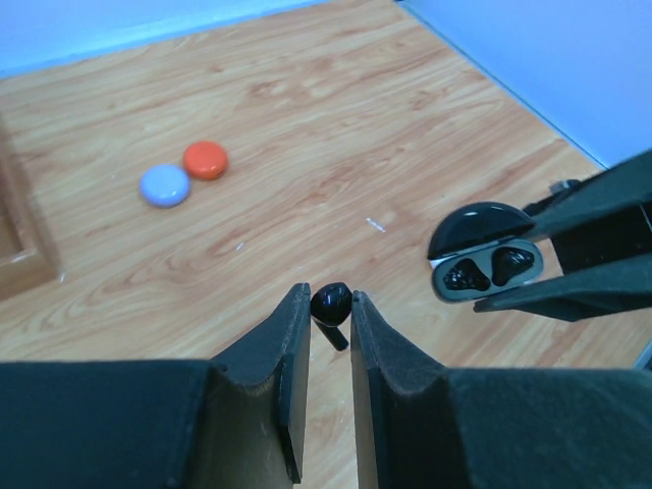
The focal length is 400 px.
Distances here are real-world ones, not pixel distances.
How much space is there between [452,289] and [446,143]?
43.5 cm

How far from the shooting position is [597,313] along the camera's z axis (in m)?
0.206

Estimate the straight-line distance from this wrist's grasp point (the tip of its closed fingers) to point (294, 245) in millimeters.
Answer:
285

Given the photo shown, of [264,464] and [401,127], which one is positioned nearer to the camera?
[264,464]

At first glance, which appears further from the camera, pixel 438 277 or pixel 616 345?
pixel 616 345

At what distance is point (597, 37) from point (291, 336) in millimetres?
744

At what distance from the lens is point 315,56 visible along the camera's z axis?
2.013 feet

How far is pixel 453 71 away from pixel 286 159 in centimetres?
36.1

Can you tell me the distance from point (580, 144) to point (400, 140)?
370 mm

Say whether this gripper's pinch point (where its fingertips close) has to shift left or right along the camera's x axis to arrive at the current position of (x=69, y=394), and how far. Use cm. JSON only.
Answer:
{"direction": "left", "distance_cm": 2.1}

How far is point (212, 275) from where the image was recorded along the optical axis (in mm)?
396

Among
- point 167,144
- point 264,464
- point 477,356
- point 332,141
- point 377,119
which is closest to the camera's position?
point 264,464

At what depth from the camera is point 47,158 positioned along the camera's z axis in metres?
0.430

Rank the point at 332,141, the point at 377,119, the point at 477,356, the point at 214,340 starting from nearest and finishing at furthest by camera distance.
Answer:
the point at 214,340
the point at 477,356
the point at 332,141
the point at 377,119

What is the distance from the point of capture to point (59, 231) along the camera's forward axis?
1.276 ft

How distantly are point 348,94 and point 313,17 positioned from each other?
197 mm

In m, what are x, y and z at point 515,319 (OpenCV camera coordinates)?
(0.201, 0.078, 0.434)

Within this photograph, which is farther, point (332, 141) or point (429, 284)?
point (332, 141)

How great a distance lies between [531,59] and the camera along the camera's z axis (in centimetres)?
69.6

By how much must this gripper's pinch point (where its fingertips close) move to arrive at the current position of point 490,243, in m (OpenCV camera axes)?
(0.069, -0.020, 0.023)

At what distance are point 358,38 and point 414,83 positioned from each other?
0.131m

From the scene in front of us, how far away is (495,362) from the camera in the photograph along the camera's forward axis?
403 millimetres

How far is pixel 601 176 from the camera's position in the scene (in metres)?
0.179

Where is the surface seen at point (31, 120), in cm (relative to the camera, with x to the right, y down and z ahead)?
(-34.6, -14.6, 45.2)

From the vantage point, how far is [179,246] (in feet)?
1.329

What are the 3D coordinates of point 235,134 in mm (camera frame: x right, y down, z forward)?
(-121, -142, 498)

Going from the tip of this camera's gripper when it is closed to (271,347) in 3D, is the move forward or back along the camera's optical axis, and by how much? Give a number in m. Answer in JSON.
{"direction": "back", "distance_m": 0.061}
